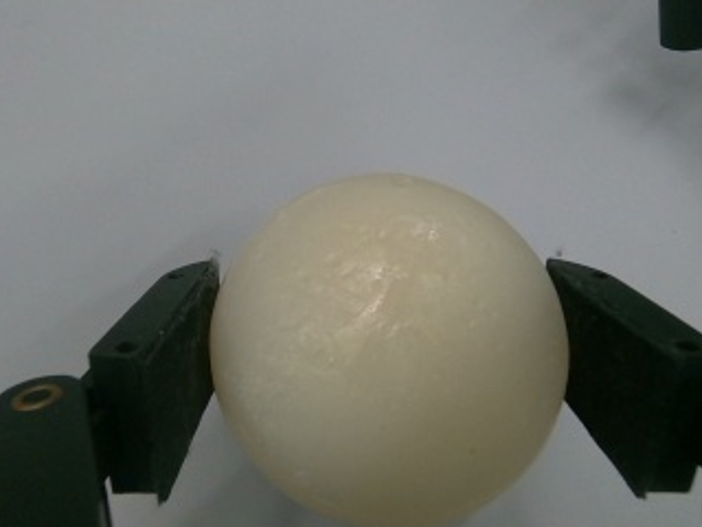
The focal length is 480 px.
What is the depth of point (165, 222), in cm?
15.3
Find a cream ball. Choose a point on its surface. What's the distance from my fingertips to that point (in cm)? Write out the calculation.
Where the fingertips would meet: at (374, 291), depth ≈ 11.2 cm
Cream ball: at (391, 332), depth ≈ 7.3 cm
Forward = object depth - fingertip depth = 7.3 - 11.2 = -3.9 cm
Right of the fingertips ≈ -0.1 cm
Down from the fingertips ≈ 0.4 cm
Distance = sqrt(forward^2 + right^2 + down^2) = sqrt((-3.9)^2 + (-0.1)^2 + 0.4^2) = 3.9 cm
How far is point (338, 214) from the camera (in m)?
0.083
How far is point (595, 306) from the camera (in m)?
0.080
